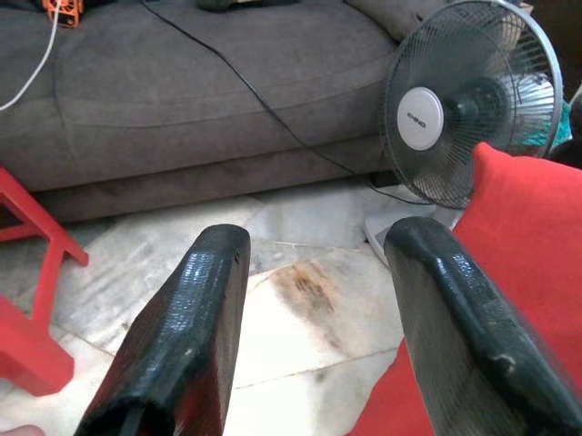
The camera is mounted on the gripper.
Looking at pixel column 439, row 133 and pixel column 240, row 303, what sits nearer the lens is pixel column 240, row 303.
The distance from the camera to pixel column 49, row 168 exceeds that to pixel column 463, row 30 by 0.13 meters.
The camera is separated from pixel column 448, row 252 by 0.08 meters.
The Euclidean distance from pixel column 463, row 30 to pixel column 51, row 160 measures 0.73 meters.
